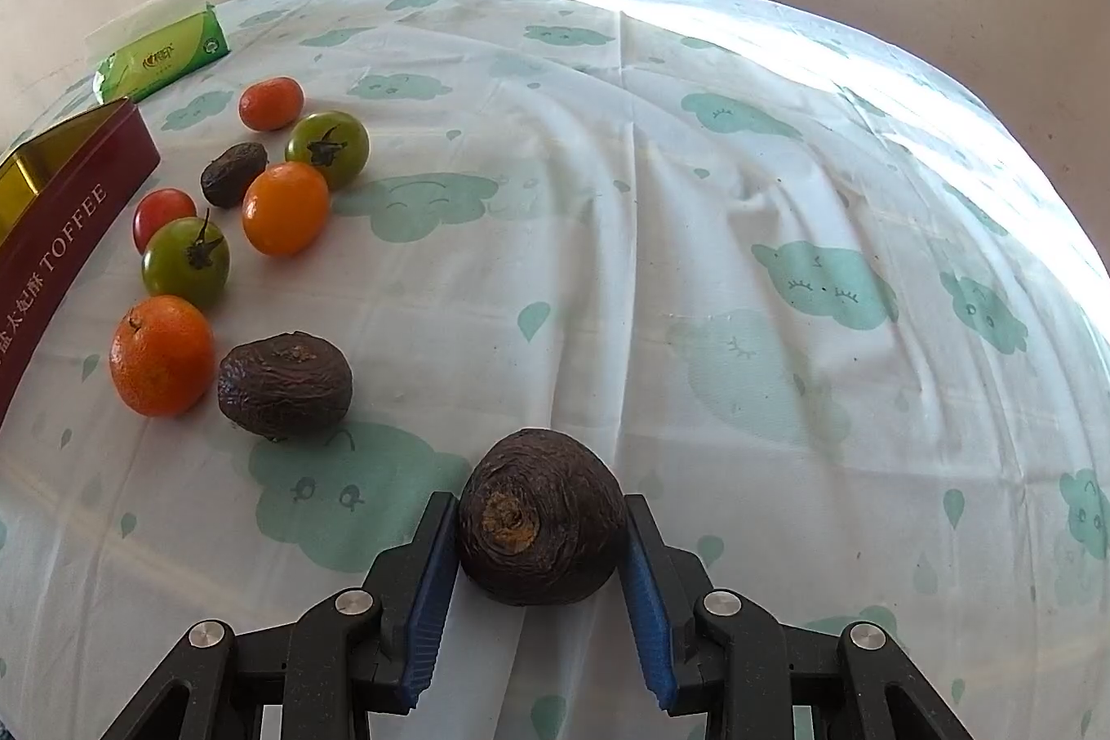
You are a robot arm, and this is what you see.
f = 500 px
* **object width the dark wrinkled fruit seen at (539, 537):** 37 millimetres
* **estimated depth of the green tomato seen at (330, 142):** 177 millimetres
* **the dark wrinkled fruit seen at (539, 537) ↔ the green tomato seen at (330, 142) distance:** 171 millimetres
